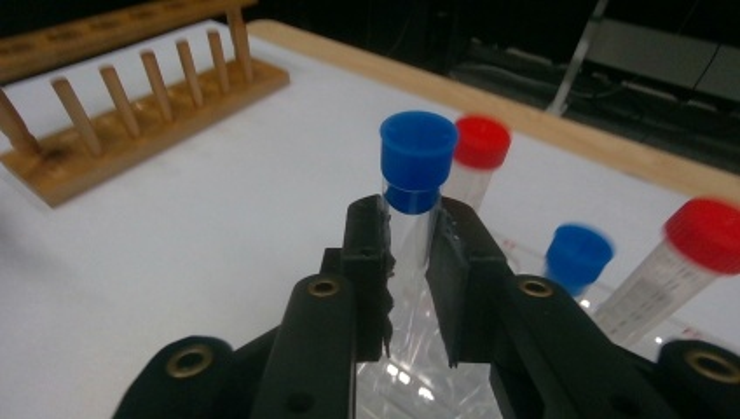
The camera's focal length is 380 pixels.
If every pixel's x is replaced by the image width minus x, which side of the blue cap near x=417, y=133 does the red cap near x=702, y=227 land on, right or left?
Left.
From the camera, which is not to the right of the other, the blue cap near x=417, y=133 or the red cap near x=702, y=227?
The blue cap.
Relative to the red cap near x=702, y=227, does the blue cap near x=417, y=133 belong to the background or the foreground of the shot?
The foreground.
